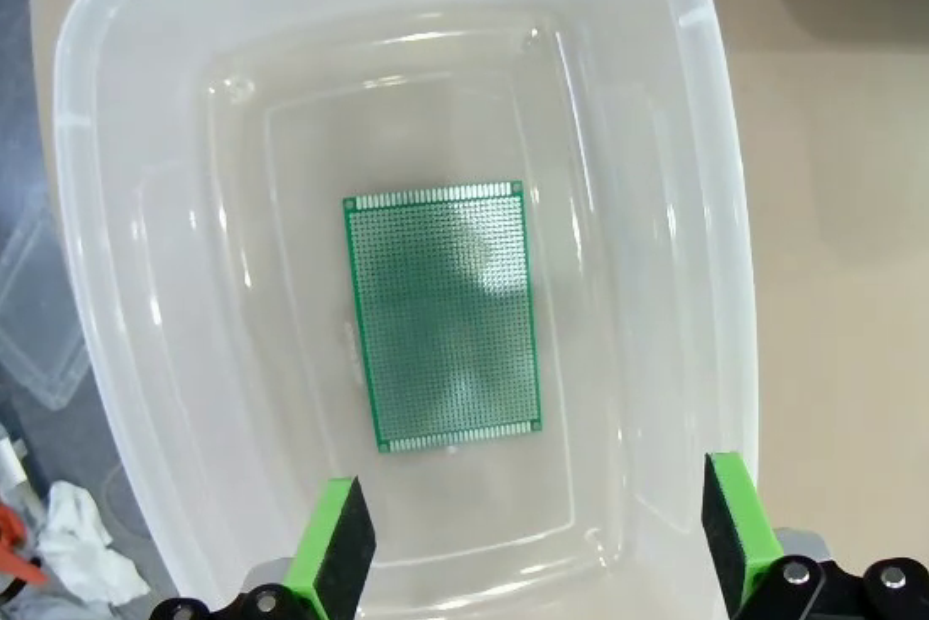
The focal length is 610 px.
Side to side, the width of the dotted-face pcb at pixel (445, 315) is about 3.3 inches.
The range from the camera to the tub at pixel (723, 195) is 7.4 inches.
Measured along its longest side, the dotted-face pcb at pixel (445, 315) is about 4.8 inches.
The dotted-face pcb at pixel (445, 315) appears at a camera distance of 11.1 inches.
